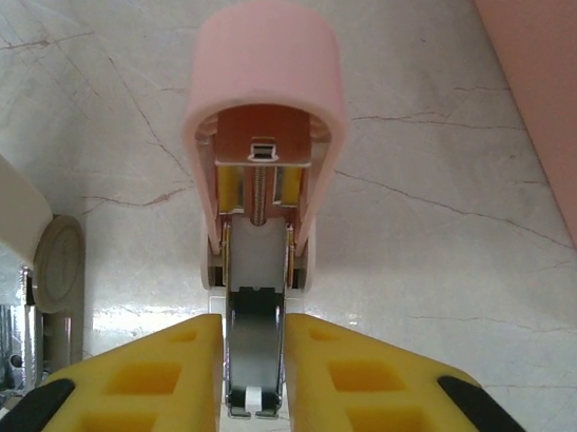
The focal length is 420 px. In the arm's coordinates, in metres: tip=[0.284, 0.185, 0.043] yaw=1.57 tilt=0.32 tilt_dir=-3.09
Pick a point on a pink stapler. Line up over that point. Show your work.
Pink stapler: at (266, 73)
Where the gripper would land: (252, 314)
Gap right in the image ≈ 0.003 m
Gap up in the image ≈ 0.054 m
Image right, in the arm's axes = (cos(yaw), sin(yaw)) = (cos(1.57), sin(1.57)) = (0.001, 1.000)
Image up, in the arm's axes = (-sin(yaw), cos(yaw)) = (-1.000, 0.001)
Move = gap right × image right + gap up × image up = 0.003 × (0.001, 1.000) + 0.054 × (-1.000, 0.001) = (-0.054, 0.003) m
Target = tip + move = (0.284, 0.185) + (-0.054, 0.003) = (0.230, 0.188) m
Length of the move = √((-0.054)² + 0.003²) = 0.054 m
Lined up to begin with (within 0.02 m)? 0.054 ≥ 0.02, so no
